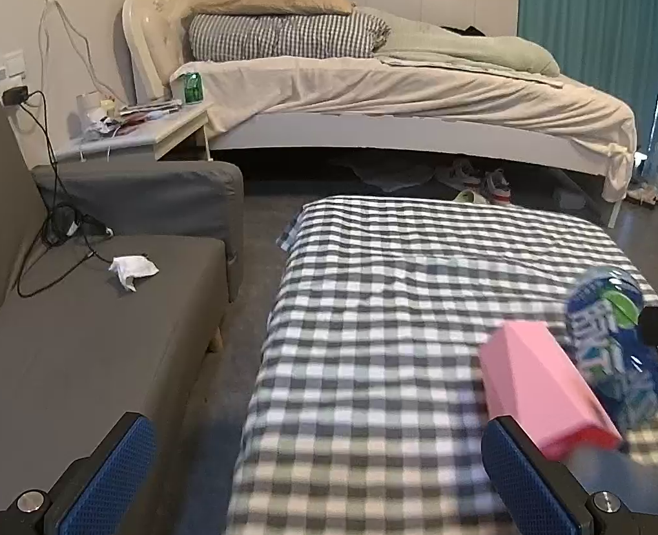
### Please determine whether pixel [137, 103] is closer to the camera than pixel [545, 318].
No

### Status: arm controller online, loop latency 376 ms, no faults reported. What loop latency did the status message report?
376 ms

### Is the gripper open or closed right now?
The gripper is open, with its two jaws spread wide apart.

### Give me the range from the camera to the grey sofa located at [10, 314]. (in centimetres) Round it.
58 cm.

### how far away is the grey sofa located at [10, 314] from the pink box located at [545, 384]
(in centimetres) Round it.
83 cm

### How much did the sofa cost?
I can't tell the sofa's price from a photo.

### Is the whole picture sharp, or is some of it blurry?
Partly blurry, especially at lower right.

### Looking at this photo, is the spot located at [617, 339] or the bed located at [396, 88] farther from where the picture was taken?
Probably the bed.

